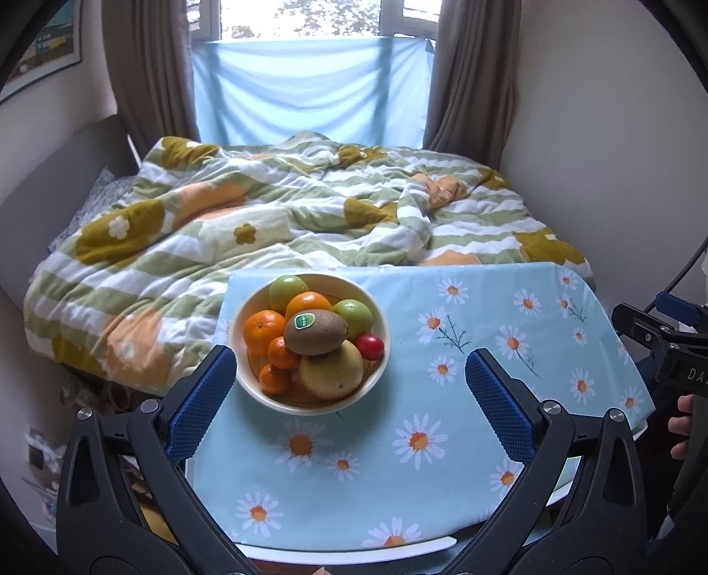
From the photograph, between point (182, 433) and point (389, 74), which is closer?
point (182, 433)

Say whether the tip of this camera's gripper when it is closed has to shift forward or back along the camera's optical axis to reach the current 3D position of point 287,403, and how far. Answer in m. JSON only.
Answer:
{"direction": "forward", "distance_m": 0.142}

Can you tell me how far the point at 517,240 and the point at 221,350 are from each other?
85.4cm

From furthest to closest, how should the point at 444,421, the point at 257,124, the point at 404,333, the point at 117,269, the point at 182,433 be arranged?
the point at 257,124, the point at 117,269, the point at 404,333, the point at 444,421, the point at 182,433

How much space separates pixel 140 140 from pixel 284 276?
4.809ft

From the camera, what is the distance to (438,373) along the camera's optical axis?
1.061ft

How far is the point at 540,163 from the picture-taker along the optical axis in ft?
3.195

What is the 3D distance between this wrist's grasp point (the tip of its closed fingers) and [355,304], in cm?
19.9

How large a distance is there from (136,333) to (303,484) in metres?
0.571

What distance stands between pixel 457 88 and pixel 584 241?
3.105ft

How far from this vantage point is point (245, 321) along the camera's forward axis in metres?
0.334

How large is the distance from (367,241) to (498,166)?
3.741ft

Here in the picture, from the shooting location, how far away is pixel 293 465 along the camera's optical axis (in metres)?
0.237

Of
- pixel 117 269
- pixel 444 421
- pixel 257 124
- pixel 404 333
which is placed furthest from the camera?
pixel 257 124

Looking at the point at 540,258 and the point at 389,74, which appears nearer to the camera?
the point at 540,258

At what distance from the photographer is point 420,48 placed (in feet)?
3.537

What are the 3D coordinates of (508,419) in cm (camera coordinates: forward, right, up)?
(6.9, 5.2, -4.9)

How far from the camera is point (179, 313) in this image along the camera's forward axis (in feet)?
1.867

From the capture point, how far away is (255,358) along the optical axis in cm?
31.8

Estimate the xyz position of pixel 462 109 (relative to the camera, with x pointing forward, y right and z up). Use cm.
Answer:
(118.1, 58.5, 85.1)

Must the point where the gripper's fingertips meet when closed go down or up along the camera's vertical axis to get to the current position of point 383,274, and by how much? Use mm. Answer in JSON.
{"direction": "up", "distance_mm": 29}

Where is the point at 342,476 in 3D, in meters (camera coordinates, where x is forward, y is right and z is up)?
(0.232, -0.011, -0.222)

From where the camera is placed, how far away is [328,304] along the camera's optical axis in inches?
12.43

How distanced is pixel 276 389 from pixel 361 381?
0.313 ft

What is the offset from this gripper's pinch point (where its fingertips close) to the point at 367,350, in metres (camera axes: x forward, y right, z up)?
(0.166, 0.017, -0.055)

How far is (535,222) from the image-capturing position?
31.97 inches

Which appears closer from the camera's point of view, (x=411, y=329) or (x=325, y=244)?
(x=411, y=329)
